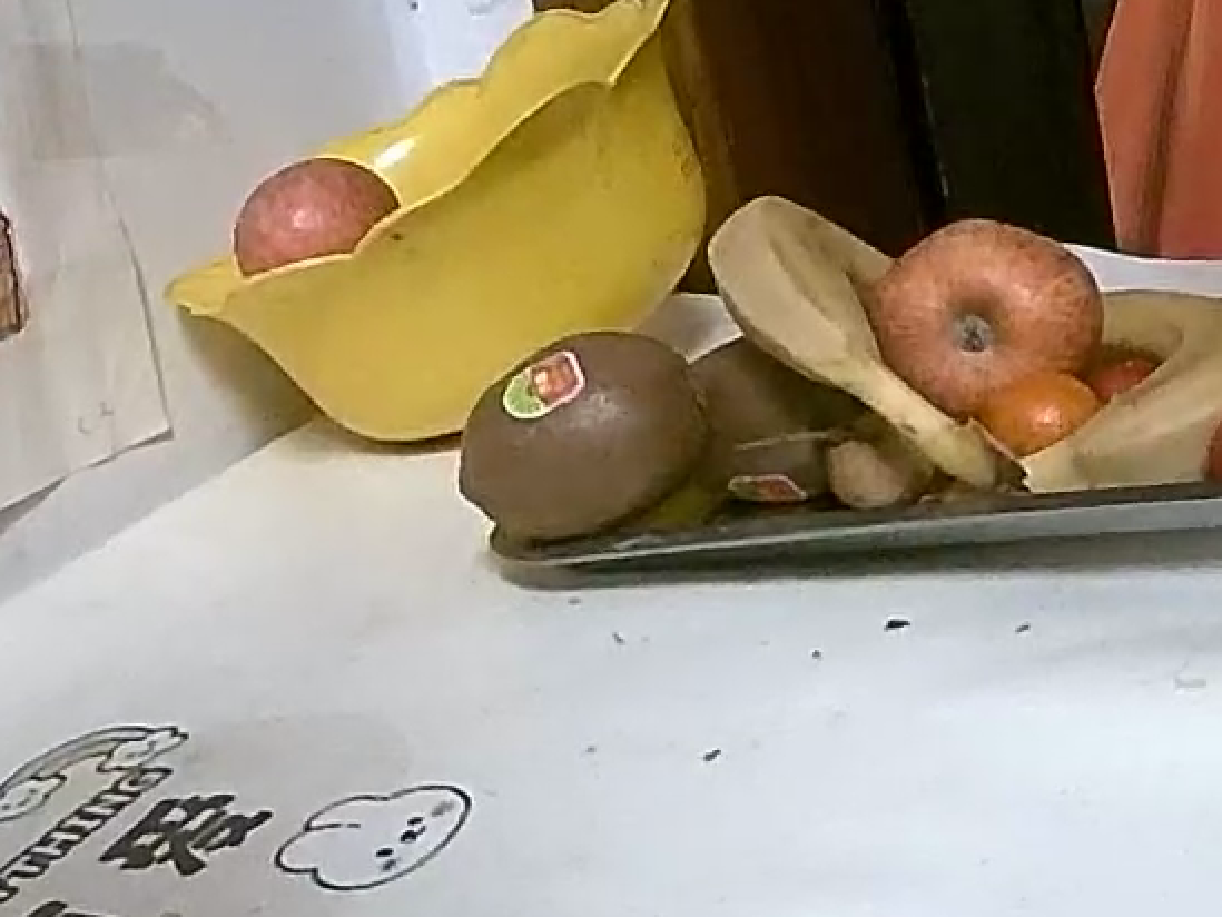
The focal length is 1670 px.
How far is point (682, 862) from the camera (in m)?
0.300
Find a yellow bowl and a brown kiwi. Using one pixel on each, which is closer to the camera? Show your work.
Yellow bowl: pixel (544, 183), depth ≈ 52.8 cm
Brown kiwi: pixel (595, 435), depth ≈ 41.1 cm
Comparison: 41.1 < 52.8
Closer: brown kiwi
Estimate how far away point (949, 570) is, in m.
0.394
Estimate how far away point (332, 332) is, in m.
0.550
